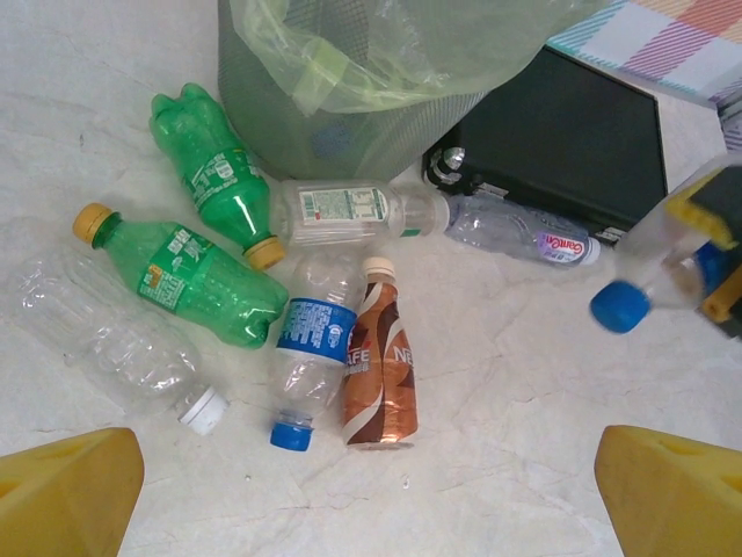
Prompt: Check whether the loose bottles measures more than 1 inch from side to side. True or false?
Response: true

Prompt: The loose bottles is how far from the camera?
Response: about 14.1 inches

